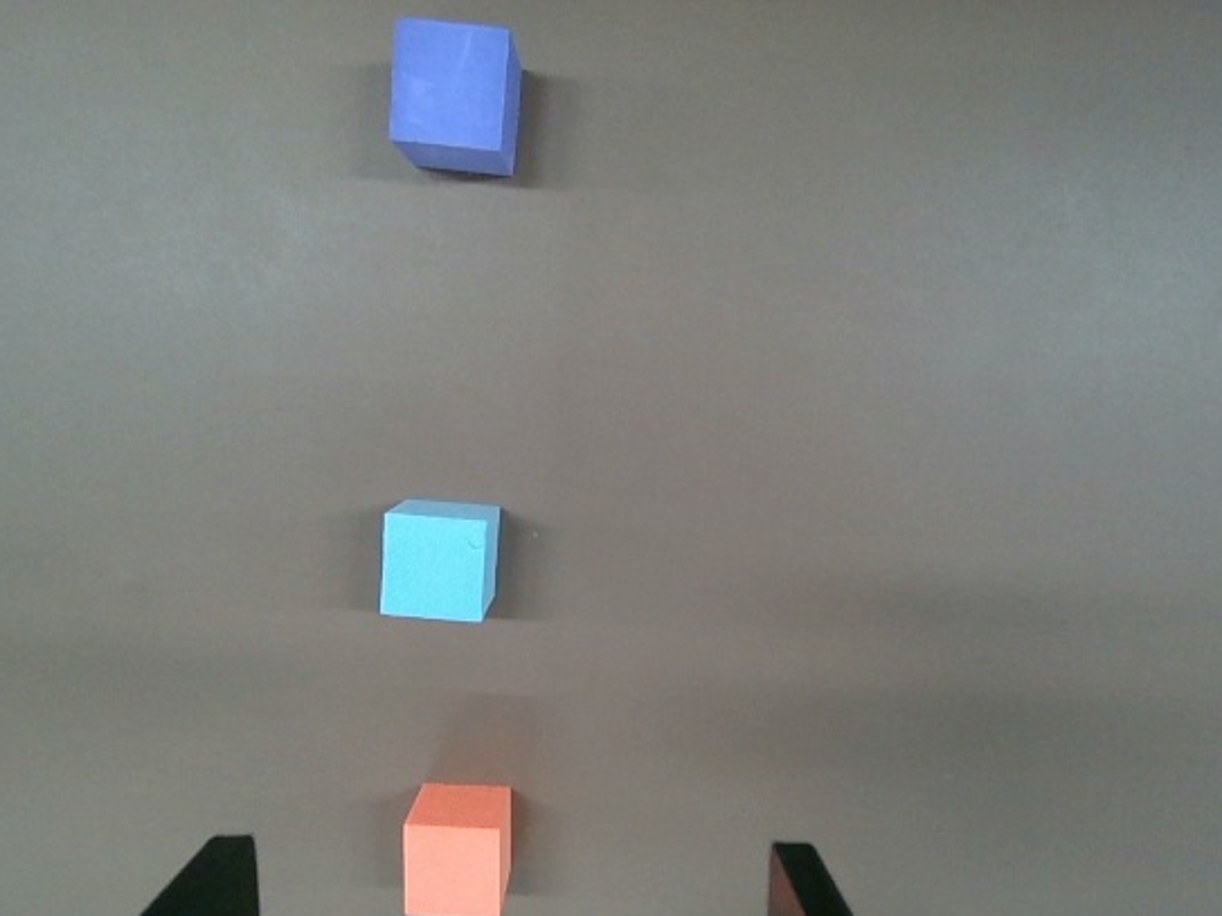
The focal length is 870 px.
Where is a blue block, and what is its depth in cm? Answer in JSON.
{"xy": [455, 68], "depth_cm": 44.6}
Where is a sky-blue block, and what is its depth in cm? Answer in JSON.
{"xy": [442, 545], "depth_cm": 49.0}
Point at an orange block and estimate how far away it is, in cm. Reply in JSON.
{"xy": [462, 822], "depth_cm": 54.6}
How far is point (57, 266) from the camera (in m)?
0.531
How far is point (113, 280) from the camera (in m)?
0.532
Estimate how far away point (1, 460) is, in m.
0.555
